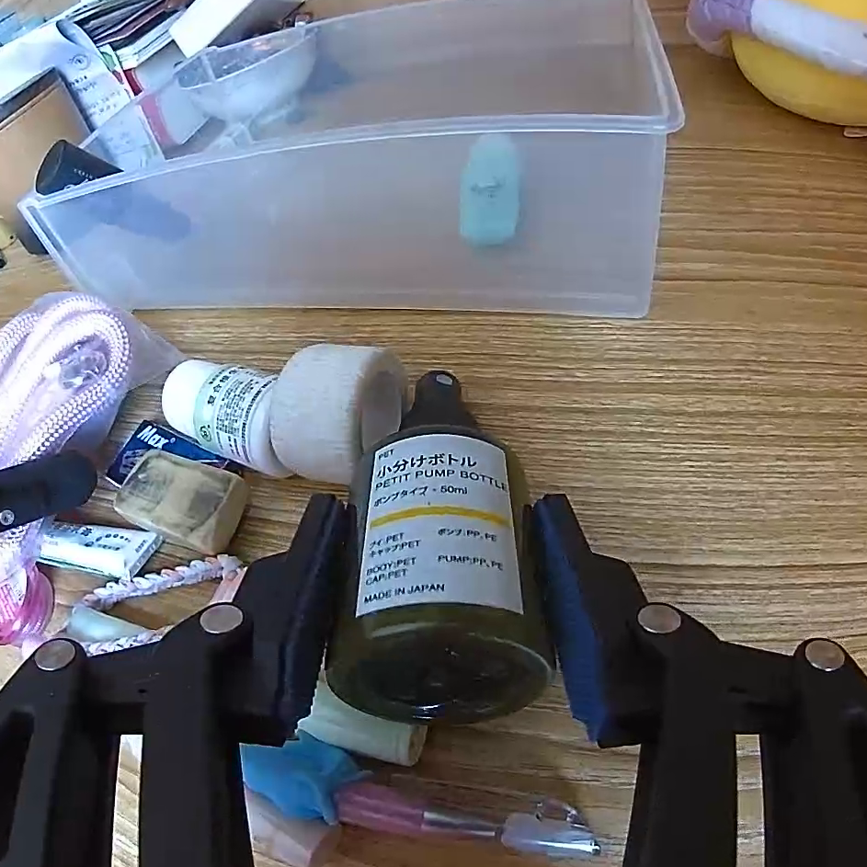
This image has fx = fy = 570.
(1) When handing tools across in bottom-to-top image order, which of the white bandage roll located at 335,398 or the dark bottle located at 442,627 passes over first?
Solution: The dark bottle
(2) Ranking the objects by how close they appear to the image's bottom edge, closest first, does the white bandage roll rank above the dark bottle located at 442,627?
Solution: No
(3) Suppose someone insists the white bandage roll is not closer to the camera than the dark bottle located at 442,627. Are they wrong or right?
Solution: Right
(4) A time-of-flight sensor at the camera times light round trips. Which gives the longer round trip: the white bandage roll or the dark bottle located at 442,627?
Solution: The white bandage roll
